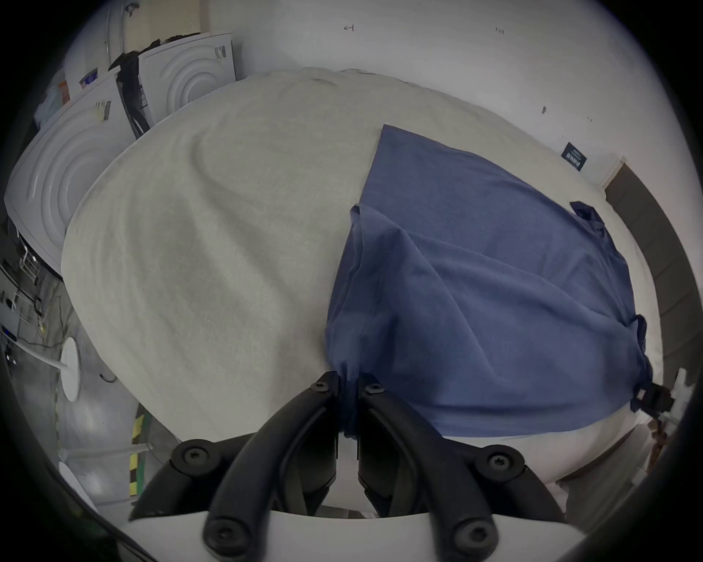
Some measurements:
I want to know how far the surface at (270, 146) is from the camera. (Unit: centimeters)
Close to 20.7 centimeters.

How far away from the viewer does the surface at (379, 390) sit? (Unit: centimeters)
About 8.5 centimeters from the camera.

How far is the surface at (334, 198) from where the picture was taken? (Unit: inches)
It's roughly 6.7 inches from the lens.

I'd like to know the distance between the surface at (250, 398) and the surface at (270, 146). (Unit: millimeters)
About 260 millimeters, straight-line.

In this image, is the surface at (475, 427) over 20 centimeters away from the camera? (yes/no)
no

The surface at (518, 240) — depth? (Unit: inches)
The surface at (518, 240) sits about 7.0 inches away.

